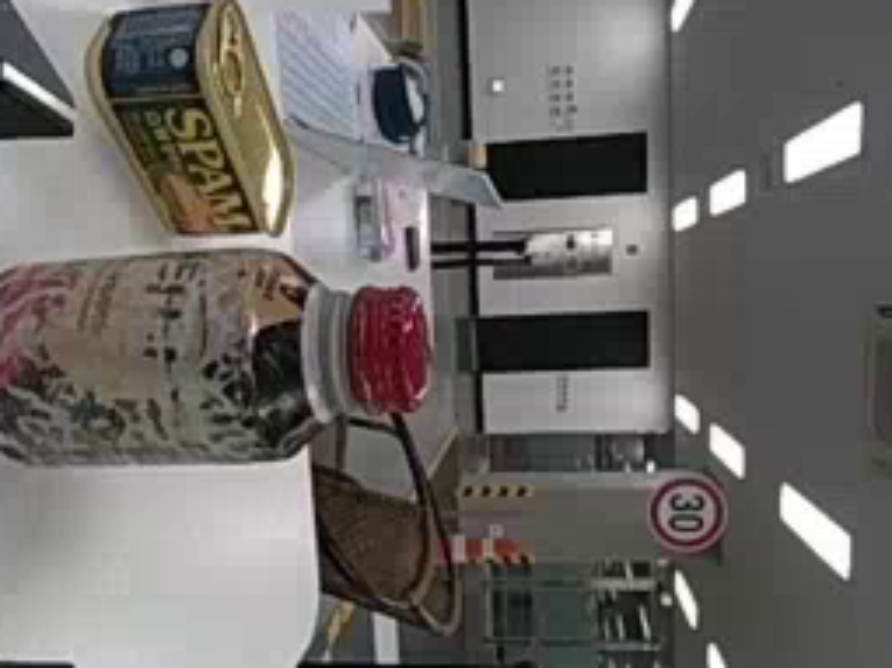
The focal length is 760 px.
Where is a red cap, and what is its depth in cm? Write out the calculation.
Location: (390, 340)
Opposite edges: (391, 292), (391, 410)
Size in the image = 410 - 292 = 118 px
True size ~ 3.4 cm
Distance from the camera = focal length * true size / size in the image = 760 * 3.4 / 118 = 21.9 cm
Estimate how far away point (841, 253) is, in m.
4.288
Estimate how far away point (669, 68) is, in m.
8.651
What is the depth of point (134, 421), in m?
0.211
